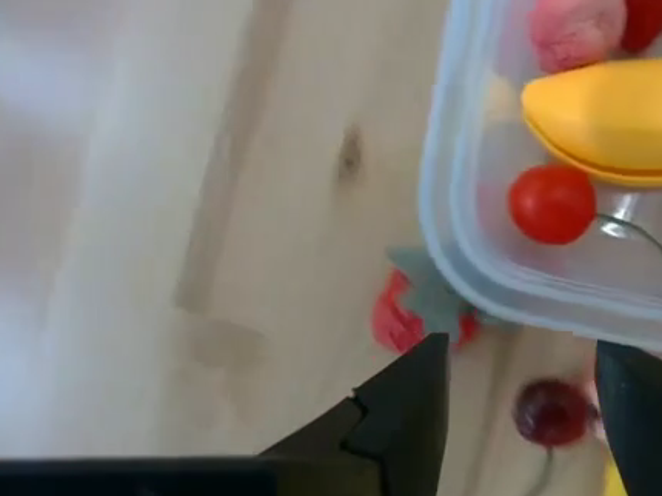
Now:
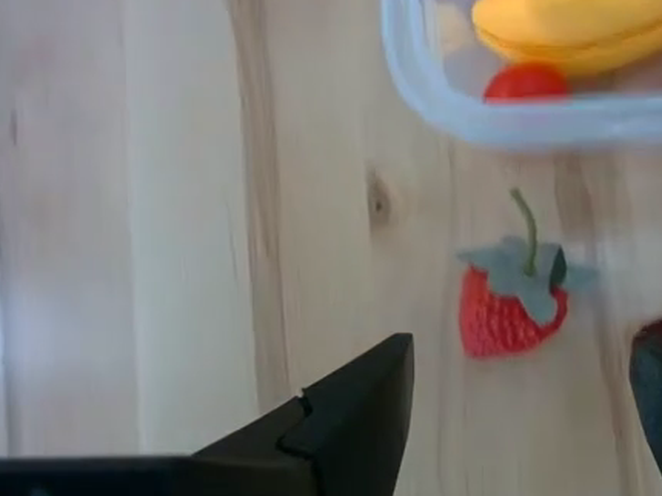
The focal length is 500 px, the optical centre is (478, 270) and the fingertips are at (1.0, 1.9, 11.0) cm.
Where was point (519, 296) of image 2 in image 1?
[424, 317]
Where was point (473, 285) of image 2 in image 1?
[393, 290]
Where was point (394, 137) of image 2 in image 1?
[388, 107]
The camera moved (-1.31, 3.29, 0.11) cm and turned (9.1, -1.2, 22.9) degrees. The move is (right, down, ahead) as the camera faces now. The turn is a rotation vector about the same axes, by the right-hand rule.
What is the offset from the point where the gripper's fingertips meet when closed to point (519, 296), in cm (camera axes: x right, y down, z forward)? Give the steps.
In image 1: (424, 317)
Lens distortion: small
Corrected for the turn = (424, 317) rotated by (-9.1, 1.2, -22.9) degrees = (472, 413)
Disparity in y = 413 - 296 = 117 px
Pixels from centre = 413 - 270 = 143 px
Depth = (focal length × move down - pixels from centre × move ahead) / disparity = (500 × 3.29 - 143 × 0.11) / 117 = (1645 - 15.73) / 117 = 1629.27 / 117 = 13.9 cm
Right of the camera = (x - centre x) × depth / focal length = (519 - 478) × 13.9 / 500 = 1.1 cm
Down from the camera = (y - centre y) × depth / focal length = (296 - 270) × 13.9 / 500 = 0.7 cm
From the fingertips = (right, down, depth) - fingertips = (1.1, 0.7, 13.9) - (1.0, 1.9, 11.0) = (0.1, -1.2, 2.9) cm
Between the fingers? no
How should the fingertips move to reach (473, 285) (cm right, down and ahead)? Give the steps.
In image 1: (393, 290)
Lens distortion: small
Corrected for the turn = (393, 290) rotated by (-9.1, 1.2, -22.9) degrees = (432, 399)
Disparity in y = 399 - 285 = 114 px
Pixels from centre = 399 - 270 = 129 px
Depth = (focal length × move down - pixels from centre × move ahead) / disparity = (500 × 3.29 - 129 × 0.11) / 114 = (1645 - 14.19) / 114 = 1630.81 / 114 = 14.3 cm
Right of the camera = (x - centre x) × depth / focal length = (473 - 478) × 14.3 / 500 = -0.1 cm
Down from the camera = (y - centre y) × depth / focal length = (285 - 270) × 14.3 / 500 = 0.4 cm
From the fingertips = (right, down, depth) - fingertips = (-0.1, 0.4, 14.3) - (1.0, 1.9, 11.0) = (-1.1, -1.5, 3.3) cm
Between the fingers? no
